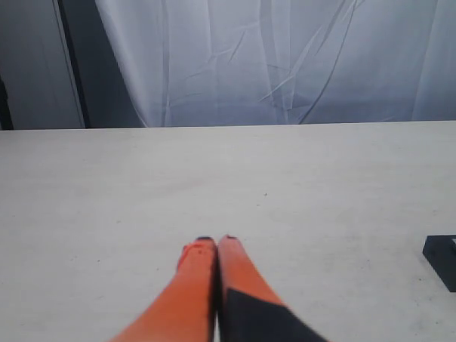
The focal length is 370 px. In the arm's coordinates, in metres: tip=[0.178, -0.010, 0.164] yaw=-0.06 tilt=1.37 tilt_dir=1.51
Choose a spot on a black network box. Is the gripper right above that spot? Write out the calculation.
Black network box: at (442, 261)
Where the gripper would land: below the picture
Offset right in the picture ≈ 0.219 m
Offset up in the picture ≈ 0.172 m
Picture right, in the arm's axes = (cos(yaw), sin(yaw)) = (cos(-0.06), sin(-0.06)) = (0.998, -0.060)
Picture up, in the arm's axes = (-sin(yaw), cos(yaw)) = (0.060, 0.998)
Move = offset right · picture right + offset up · picture up = 0.219 · (0.998, -0.060) + 0.172 · (0.060, 0.998) = (0.229, 0.159) m
Target = tip + move = (0.178, -0.010) + (0.229, 0.159) = (0.407, 0.149) m
Length of the move = √(0.229² + 0.159²) = 0.279 m
Lined up (within 0.02 m)? 0.279 ≥ 0.02, so no
